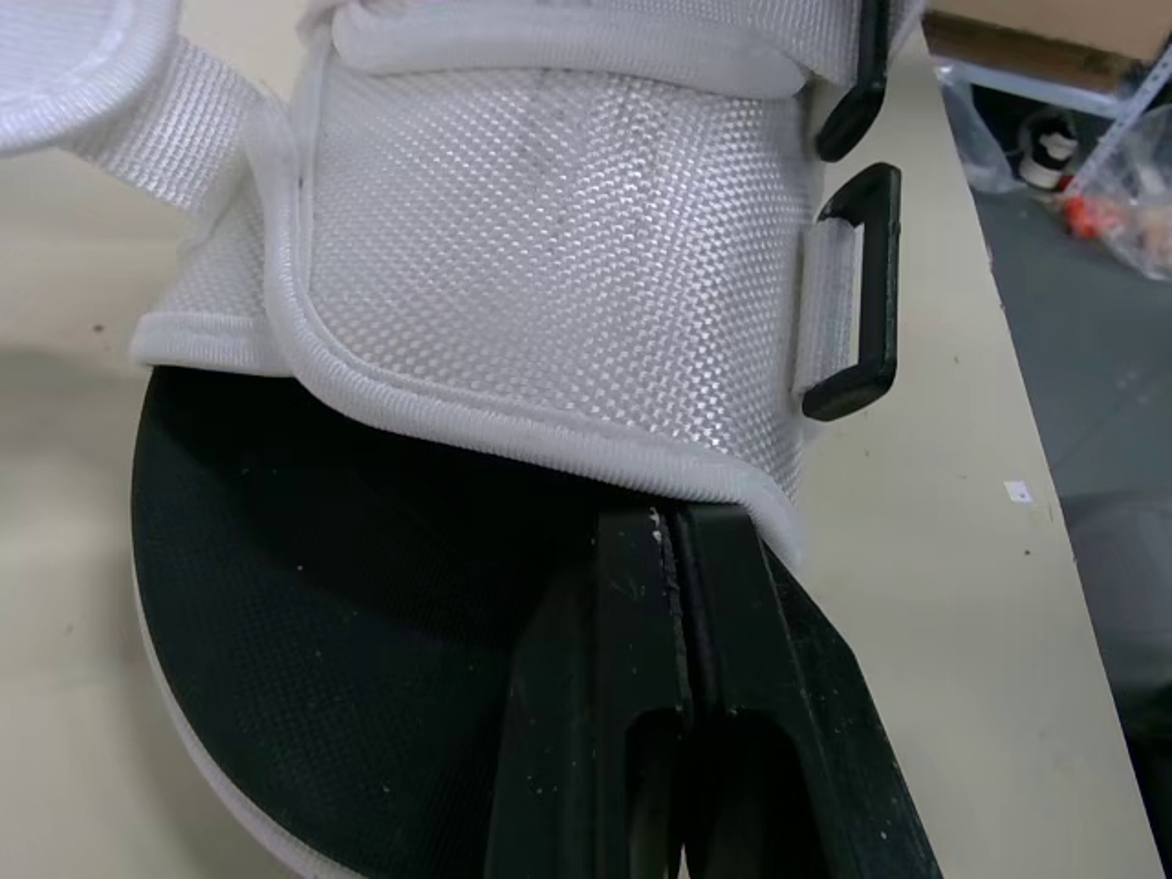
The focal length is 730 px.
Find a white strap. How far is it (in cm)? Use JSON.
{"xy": [169, 147], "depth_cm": 10.6}
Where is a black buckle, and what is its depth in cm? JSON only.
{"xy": [856, 110], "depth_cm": 9.8}
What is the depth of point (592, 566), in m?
0.07
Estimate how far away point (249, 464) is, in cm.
10.8
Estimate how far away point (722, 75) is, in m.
0.10
